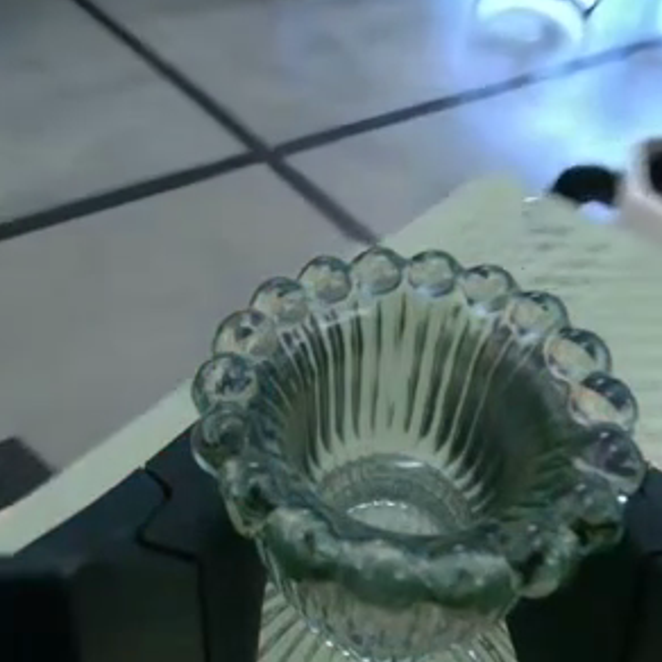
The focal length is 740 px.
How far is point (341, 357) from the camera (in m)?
0.094
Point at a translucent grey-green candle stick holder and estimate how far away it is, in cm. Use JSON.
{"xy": [418, 436], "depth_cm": 10.0}
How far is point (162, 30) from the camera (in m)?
3.000
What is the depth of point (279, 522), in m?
0.071
